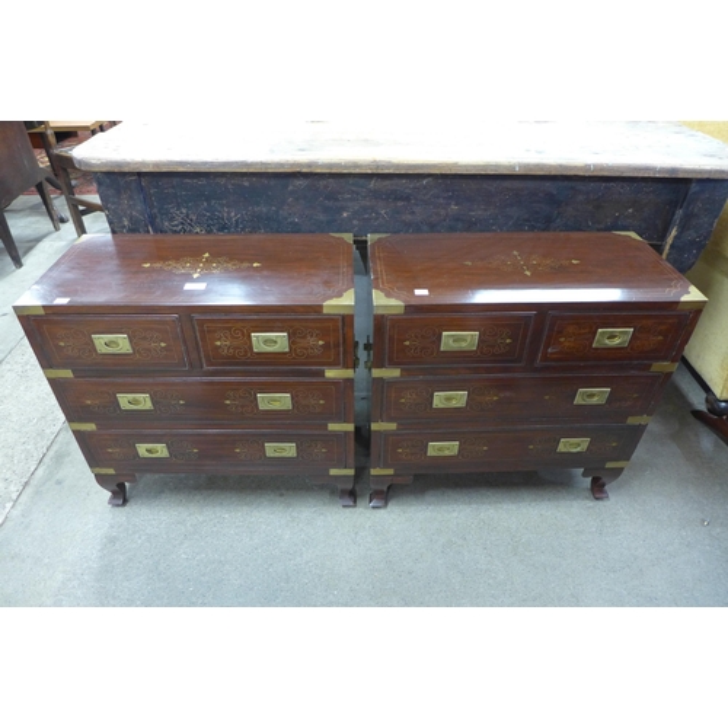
Find the depth of the drawer seen at (x=204, y=401). No need to be exact. Answer in a sentence. Answer: That's 1.6 m.
Tell me how far into the scene the wooden chest of drawers seen at (x=201, y=354) sits, measured from the camera. No need to be exact. Tell me briefly. Answer: Around 1.5 m.
How far from the camera would you say the spot at (x=396, y=551) is? No need to be exact. Answer in a sentence. Answer: I'd estimate 1.7 m.
What is the direct line distance between the drawer seen at (x=204, y=401) and the spot at (x=181, y=421)? No need to be exact. Tell me briefly. Answer: About 0.1 m, straight-line.
The spot at (x=181, y=421) closer than 1 m to the lens? Answer: no
Can you measure the wooden chest of drawers seen at (x=201, y=354) to the spot at (x=335, y=533)? No need to be exact. Tell me briefly. Answer: Around 0.6 m.
